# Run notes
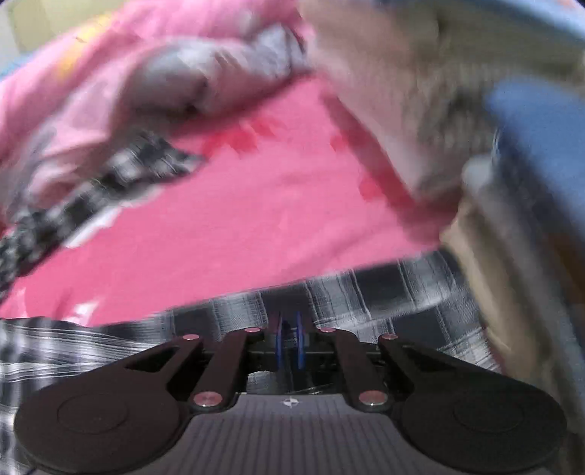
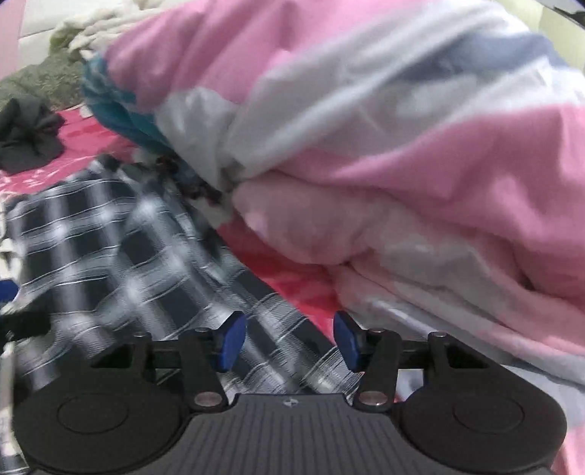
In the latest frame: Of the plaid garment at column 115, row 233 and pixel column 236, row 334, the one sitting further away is the plaid garment at column 115, row 233.
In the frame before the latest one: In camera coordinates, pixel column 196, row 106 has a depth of 36 centimetres.
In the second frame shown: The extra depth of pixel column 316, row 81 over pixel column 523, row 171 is 3 centimetres.
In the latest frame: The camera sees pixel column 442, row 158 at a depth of 14 centimetres.
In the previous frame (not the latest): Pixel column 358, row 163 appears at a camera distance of 27 centimetres.
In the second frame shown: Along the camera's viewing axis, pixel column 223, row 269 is 22 centimetres out.
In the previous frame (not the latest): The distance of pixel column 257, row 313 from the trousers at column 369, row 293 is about 7 centimetres.
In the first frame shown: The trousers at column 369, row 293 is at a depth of 16 centimetres.
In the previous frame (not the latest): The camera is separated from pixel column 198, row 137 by 37 centimetres.
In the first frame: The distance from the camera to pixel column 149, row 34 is 33 centimetres.
